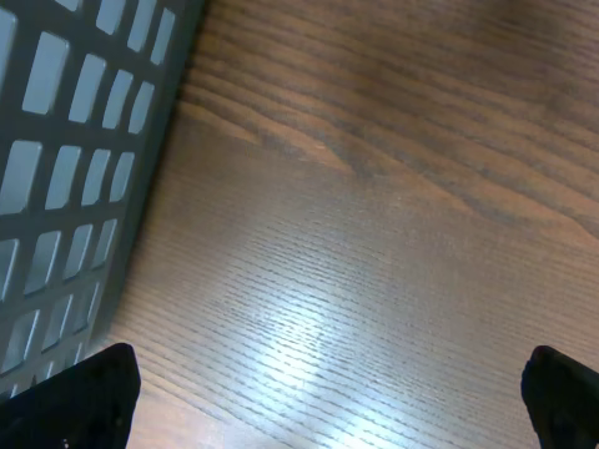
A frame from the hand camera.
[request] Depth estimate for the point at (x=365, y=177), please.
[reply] 9.5 inches or so.
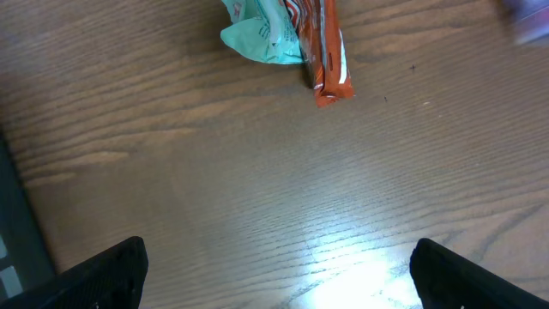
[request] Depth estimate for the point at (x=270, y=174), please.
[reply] 10.7 inches or so.
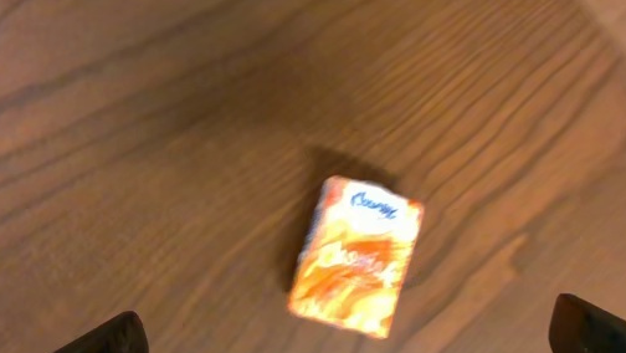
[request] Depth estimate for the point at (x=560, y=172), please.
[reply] 10.3 inches or so.
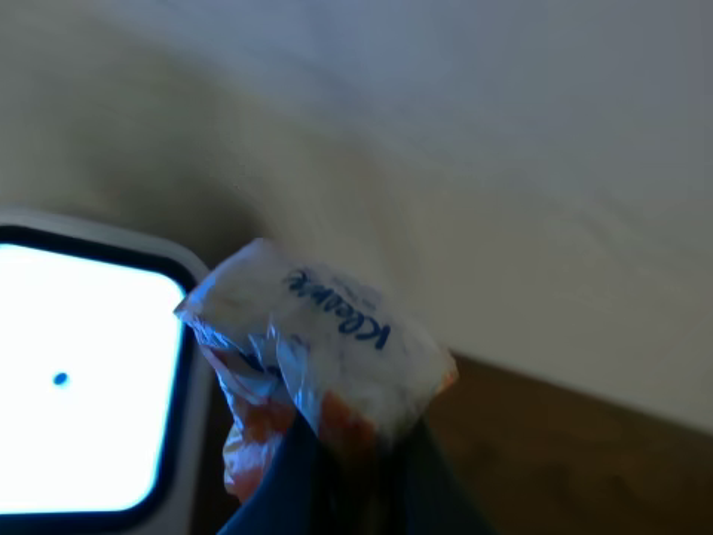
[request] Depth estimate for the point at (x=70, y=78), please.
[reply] 7.1 inches or so.
